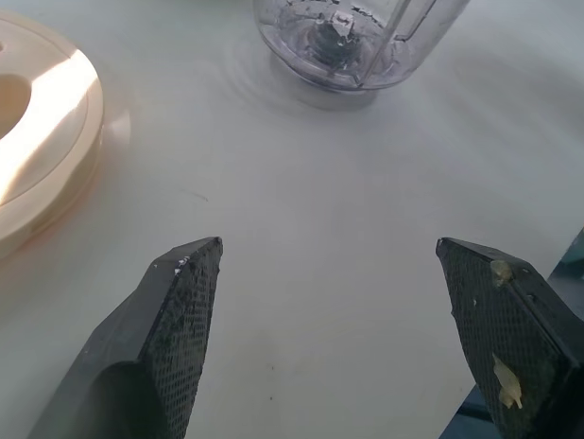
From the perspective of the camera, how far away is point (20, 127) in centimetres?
13.8

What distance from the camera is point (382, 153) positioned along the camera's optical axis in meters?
0.22

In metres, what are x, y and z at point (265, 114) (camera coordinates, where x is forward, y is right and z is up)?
(0.216, -0.016, 0.061)

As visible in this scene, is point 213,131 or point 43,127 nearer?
point 43,127

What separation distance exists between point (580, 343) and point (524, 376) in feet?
0.04

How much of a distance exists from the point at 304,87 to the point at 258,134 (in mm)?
52

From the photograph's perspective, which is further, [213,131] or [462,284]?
[213,131]

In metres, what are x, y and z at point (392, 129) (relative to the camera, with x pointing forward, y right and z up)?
(0.231, 0.062, 0.056)

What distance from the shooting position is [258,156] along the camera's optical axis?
19.7 cm

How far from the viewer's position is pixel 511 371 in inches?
2.65

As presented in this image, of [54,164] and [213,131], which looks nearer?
[54,164]

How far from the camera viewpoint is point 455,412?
0.14 metres

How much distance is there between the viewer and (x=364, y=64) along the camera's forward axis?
0.22 m

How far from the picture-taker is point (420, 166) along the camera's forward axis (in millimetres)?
220

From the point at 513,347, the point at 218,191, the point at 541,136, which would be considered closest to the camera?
the point at 513,347

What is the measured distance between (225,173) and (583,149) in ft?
0.86

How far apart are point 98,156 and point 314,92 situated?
12.9cm

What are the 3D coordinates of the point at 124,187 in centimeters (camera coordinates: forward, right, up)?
(16.9, -7.6, 1.4)

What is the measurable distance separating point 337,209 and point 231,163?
0.06 metres

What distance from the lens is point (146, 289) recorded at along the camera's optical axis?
69mm

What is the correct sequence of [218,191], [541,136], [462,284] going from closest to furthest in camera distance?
1. [462,284]
2. [218,191]
3. [541,136]

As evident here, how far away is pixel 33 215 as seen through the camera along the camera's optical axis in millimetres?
132

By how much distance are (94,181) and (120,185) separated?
12 mm
